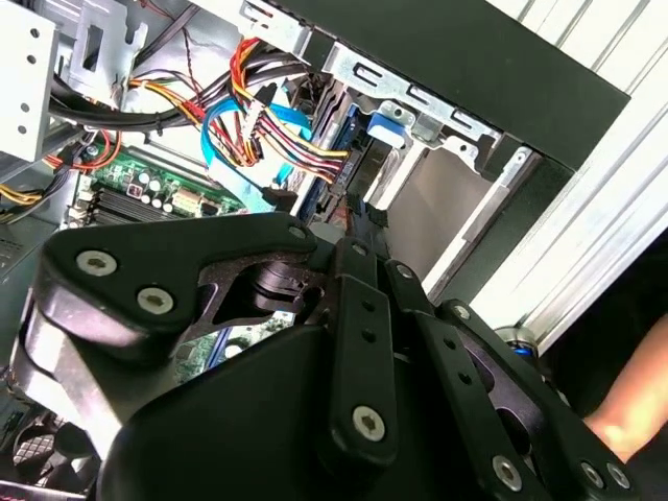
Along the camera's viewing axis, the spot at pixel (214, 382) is 67 mm out.
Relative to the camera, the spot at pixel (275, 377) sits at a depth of 73 mm.
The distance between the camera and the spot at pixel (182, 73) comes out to 297 mm.
